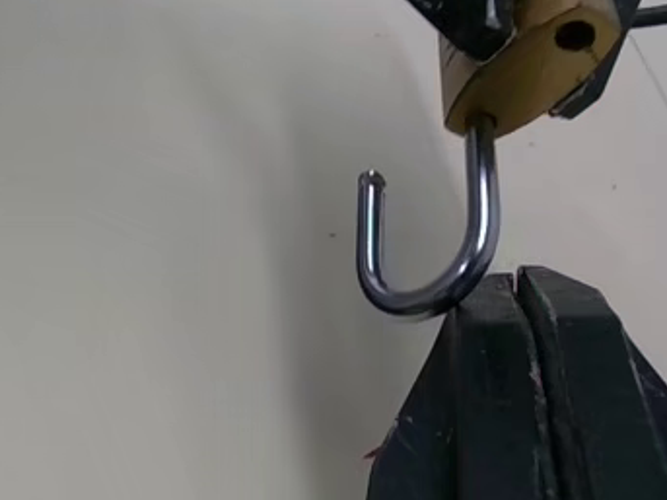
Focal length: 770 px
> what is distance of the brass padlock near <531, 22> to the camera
3.2 in
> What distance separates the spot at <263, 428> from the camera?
9.3 in
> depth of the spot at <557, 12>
3.1 in
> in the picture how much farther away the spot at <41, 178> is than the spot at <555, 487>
8.2 in
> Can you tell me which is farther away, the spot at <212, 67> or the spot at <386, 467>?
the spot at <212, 67>
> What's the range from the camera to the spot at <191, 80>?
12.5 in
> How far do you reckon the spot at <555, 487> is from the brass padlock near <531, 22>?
1.9 in
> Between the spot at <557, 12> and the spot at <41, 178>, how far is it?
8.8 in
